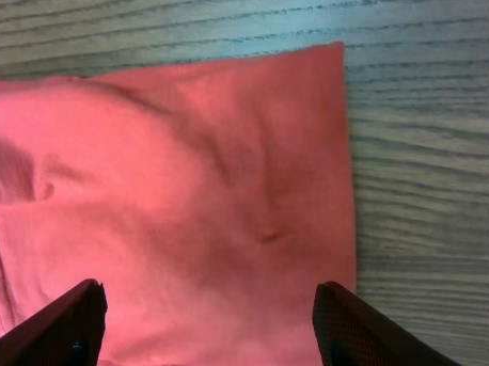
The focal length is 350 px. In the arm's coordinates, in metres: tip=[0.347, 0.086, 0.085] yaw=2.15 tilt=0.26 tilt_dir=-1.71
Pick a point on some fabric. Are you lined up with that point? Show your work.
Fabric: pixel (151, 179)
Where the gripper would land: (242, 198)
Error right in the image ≈ -0.049 m
Error up in the image ≈ 0.008 m
Image right, in the arm's axes = (cos(yaw), sin(yaw)) = (cos(2.15), sin(2.15)) = (-0.547, 0.837)
Image up, in the arm's axes = (-sin(yaw), cos(yaw)) = (-0.837, -0.547)
Move = error right × image right + error up × image up = -0.049 × (-0.547, 0.837) + 0.008 × (-0.837, -0.547) = (0.020, -0.045) m
Goal = tip + move = (0.347, 0.086) + (0.020, -0.045) = (0.367, 0.041) m
Length of the move = √(0.020² + (-0.045)²) = 0.049 m
Lined up (within 0.02 m)? 0.049 ≥ 0.02, so no
